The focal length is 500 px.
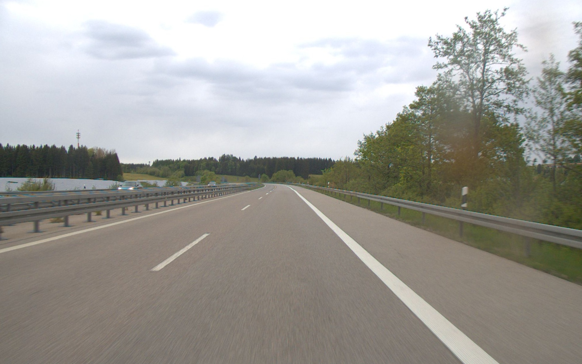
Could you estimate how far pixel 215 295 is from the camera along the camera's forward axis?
6829 mm

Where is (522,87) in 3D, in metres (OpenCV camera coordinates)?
(13.96, -5.40, 30.09)

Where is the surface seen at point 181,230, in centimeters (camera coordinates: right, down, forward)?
(-344, 144, 1577)

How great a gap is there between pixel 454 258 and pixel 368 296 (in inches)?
166

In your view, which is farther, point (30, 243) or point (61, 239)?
point (61, 239)

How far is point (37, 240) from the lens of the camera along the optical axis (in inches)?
501

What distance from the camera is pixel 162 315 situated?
5786 mm

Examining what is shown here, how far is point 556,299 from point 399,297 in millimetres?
2131

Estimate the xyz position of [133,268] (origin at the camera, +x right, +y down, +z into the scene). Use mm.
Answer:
(-2750, 1442, 8801)

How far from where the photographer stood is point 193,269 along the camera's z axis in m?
8.79

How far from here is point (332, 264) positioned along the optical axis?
9407mm

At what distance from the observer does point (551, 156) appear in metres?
17.1

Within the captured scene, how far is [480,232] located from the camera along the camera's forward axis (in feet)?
50.2

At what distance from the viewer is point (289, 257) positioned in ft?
33.4

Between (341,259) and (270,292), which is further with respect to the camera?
(341,259)

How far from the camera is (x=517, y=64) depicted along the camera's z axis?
31.2 metres

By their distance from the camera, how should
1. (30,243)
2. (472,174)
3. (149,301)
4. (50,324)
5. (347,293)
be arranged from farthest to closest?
(472,174)
(30,243)
(347,293)
(149,301)
(50,324)

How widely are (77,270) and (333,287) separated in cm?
435

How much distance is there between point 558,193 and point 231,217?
534 inches

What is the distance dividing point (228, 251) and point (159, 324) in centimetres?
560

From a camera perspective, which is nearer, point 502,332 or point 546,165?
point 502,332

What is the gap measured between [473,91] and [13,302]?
94.4 ft

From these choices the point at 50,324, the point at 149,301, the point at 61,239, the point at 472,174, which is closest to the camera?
the point at 50,324
